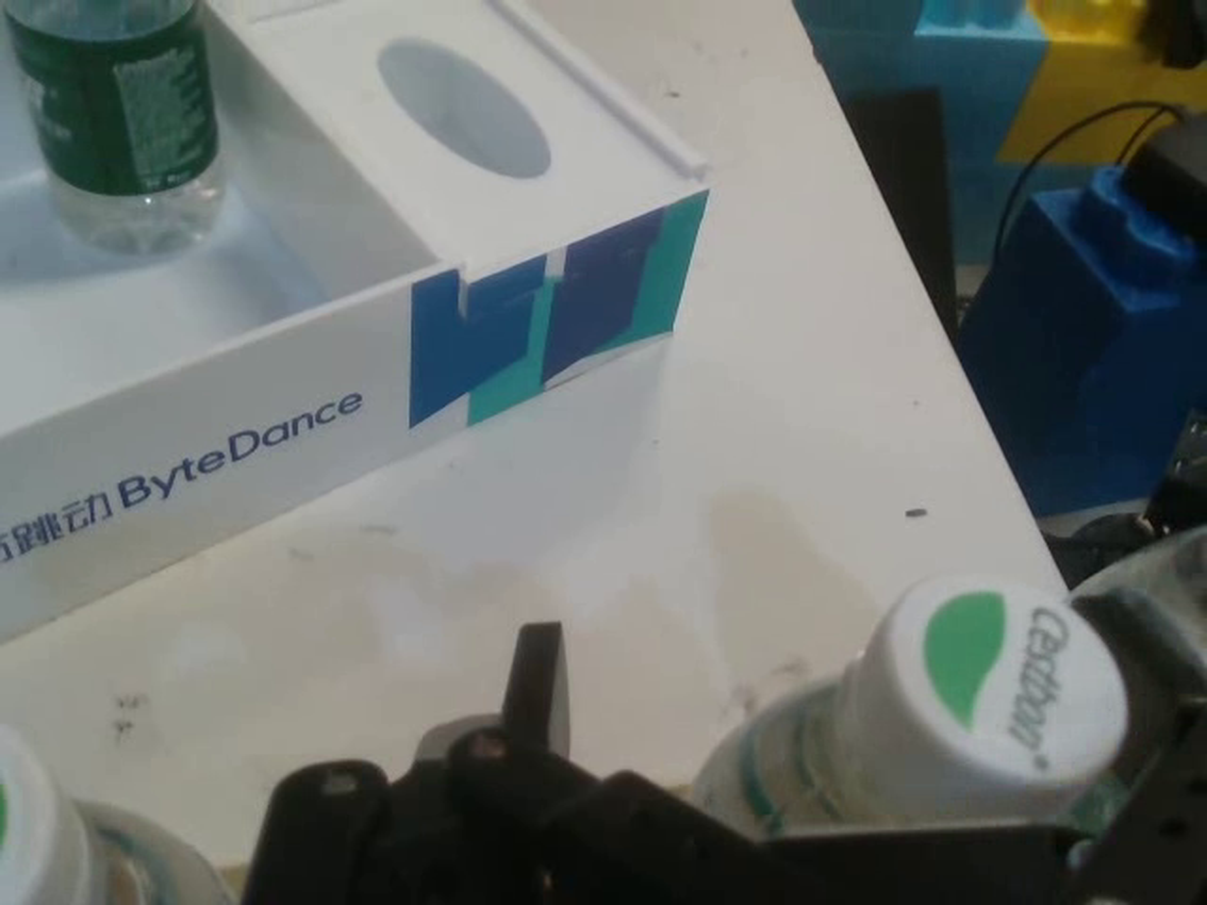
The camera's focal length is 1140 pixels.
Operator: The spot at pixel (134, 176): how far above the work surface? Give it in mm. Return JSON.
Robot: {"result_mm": 45}
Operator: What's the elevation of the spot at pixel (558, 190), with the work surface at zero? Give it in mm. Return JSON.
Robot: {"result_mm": 76}
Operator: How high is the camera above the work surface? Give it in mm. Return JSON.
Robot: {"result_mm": 309}
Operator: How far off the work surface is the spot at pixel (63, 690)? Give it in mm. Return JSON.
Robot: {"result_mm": 0}
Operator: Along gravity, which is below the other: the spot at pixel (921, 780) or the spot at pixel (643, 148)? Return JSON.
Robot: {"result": "spot at pixel (643, 148)"}
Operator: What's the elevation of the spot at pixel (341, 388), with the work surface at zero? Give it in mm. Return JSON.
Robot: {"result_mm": 48}
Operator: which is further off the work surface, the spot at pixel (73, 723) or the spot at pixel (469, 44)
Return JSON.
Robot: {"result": "spot at pixel (469, 44)"}
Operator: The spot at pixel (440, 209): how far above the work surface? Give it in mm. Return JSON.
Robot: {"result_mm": 76}
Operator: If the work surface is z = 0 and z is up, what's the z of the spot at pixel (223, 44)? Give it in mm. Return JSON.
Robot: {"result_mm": 71}
